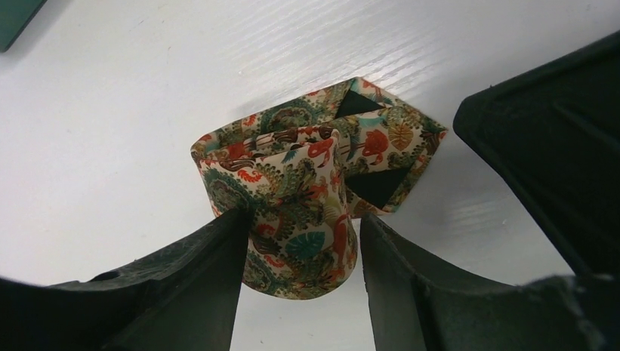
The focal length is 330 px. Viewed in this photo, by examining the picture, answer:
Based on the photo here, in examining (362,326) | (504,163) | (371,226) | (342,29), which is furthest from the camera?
(362,326)

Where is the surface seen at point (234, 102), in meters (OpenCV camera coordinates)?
(-0.048, -0.047, 0.210)

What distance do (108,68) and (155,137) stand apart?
0.06m

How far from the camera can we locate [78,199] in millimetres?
285

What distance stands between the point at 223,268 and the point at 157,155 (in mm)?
163

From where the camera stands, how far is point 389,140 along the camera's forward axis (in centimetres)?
17.4

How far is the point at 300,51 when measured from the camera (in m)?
0.19

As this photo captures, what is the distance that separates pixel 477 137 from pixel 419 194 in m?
0.09

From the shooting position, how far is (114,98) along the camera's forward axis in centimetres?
24.5

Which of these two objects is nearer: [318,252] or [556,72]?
[556,72]

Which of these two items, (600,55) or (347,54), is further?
(347,54)

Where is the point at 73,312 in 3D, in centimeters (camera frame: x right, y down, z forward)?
(-3.4, 2.0, 4.7)

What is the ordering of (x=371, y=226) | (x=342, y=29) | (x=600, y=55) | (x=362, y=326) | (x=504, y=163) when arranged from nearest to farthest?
(x=600, y=55)
(x=504, y=163)
(x=371, y=226)
(x=342, y=29)
(x=362, y=326)

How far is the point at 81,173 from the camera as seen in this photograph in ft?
0.91

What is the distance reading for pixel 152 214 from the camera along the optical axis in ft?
0.85

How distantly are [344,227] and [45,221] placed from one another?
31.5 cm

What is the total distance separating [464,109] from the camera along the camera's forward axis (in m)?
0.10

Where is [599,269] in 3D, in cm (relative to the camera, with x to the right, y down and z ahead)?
(6.2, 2.0, 6.8)

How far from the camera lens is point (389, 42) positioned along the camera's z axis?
0.17 m

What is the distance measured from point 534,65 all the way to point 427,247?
108mm

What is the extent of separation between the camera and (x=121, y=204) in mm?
269

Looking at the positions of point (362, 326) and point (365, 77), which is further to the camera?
point (362, 326)

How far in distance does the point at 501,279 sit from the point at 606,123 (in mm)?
135
